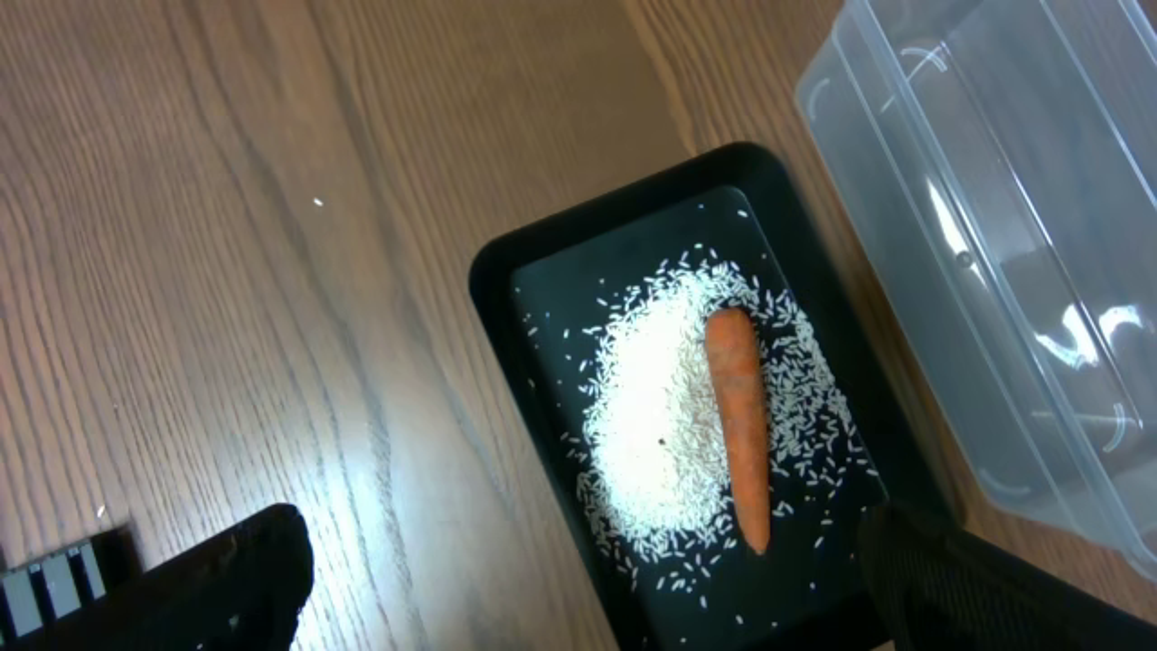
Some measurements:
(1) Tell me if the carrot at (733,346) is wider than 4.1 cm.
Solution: No.
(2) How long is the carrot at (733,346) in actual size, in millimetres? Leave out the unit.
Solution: 138
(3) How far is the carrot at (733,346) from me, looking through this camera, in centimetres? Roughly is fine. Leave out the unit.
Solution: 33
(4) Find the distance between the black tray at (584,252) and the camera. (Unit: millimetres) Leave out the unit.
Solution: 354
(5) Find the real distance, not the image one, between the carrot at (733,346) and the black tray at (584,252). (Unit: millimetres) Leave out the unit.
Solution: 103
